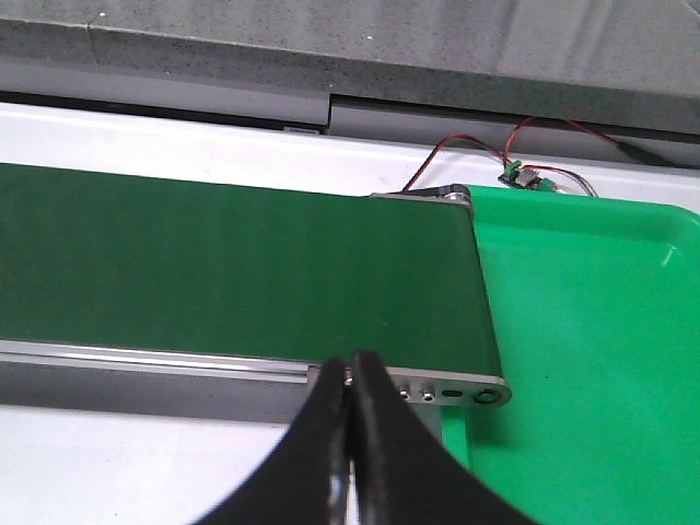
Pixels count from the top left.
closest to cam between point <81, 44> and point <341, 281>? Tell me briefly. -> I'd say point <341, 281>.
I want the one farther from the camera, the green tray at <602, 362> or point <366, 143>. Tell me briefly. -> Probably point <366, 143>.
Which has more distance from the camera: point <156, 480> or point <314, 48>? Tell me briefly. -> Point <314, 48> is more distant.
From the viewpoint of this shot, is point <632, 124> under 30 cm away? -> no
